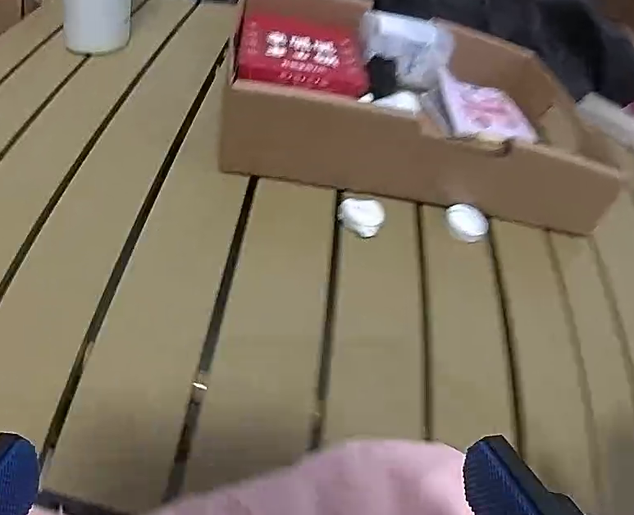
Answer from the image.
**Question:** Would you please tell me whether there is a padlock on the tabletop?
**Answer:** No, there is no padlock to be seen on the tabletop.

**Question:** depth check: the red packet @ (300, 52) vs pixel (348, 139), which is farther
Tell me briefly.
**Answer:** It would be the red packet @ (300, 52).

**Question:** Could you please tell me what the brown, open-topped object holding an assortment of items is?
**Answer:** It is an open cardboard box.

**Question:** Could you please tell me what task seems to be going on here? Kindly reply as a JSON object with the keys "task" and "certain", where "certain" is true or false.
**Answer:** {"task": "possibly handling or sorting small items on a table", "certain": false}

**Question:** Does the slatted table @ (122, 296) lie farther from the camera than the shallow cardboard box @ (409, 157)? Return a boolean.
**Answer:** false

